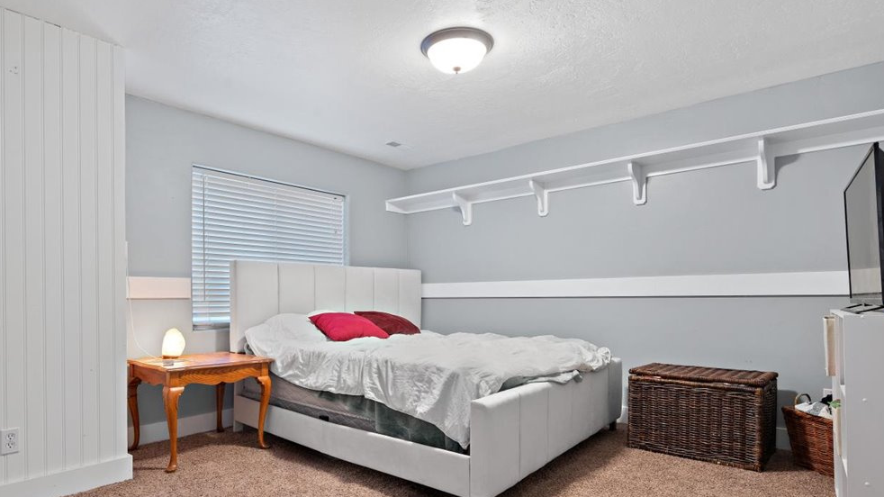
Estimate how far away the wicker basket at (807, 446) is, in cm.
267.6
